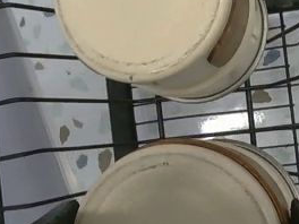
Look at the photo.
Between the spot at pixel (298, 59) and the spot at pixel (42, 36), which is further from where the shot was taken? The spot at pixel (42, 36).
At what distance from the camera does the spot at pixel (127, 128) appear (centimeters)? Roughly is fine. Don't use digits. Forty-one centimetres.
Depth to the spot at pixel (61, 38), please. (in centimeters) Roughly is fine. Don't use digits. Forty-eight centimetres.
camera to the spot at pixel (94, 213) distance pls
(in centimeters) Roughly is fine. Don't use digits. Thirteen centimetres.
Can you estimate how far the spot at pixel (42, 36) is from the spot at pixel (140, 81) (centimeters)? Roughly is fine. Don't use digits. Thirty-six centimetres.
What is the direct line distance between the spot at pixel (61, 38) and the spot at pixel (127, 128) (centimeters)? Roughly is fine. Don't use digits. Fourteen centimetres.
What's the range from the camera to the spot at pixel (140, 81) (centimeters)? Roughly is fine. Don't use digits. Sixteen centimetres.
